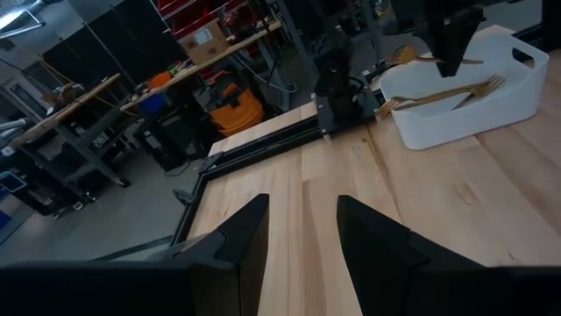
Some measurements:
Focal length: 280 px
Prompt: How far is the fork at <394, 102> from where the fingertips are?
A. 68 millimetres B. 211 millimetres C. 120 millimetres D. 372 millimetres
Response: D.

